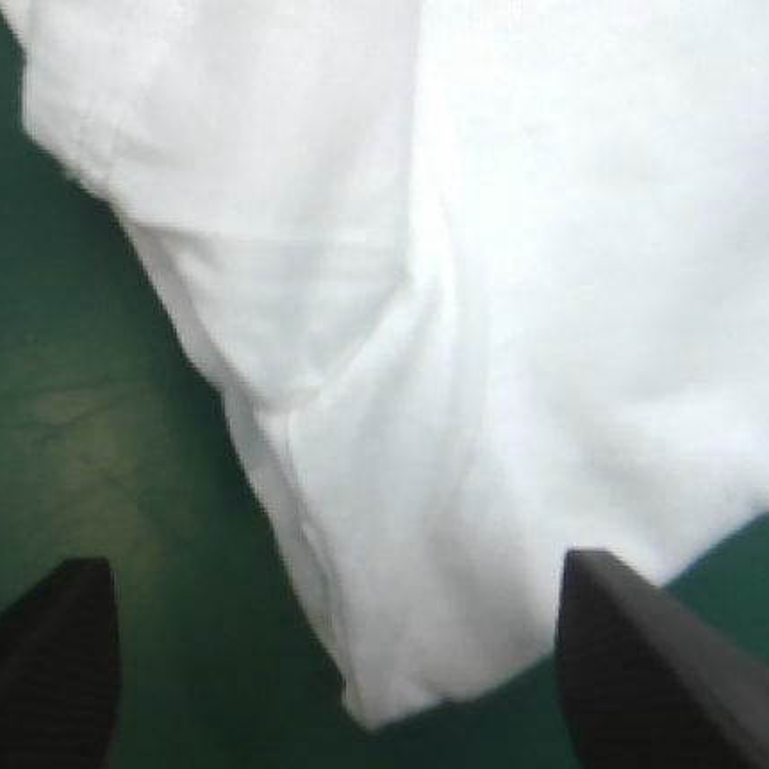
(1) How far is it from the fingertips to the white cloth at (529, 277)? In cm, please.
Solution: 6.2 centimeters
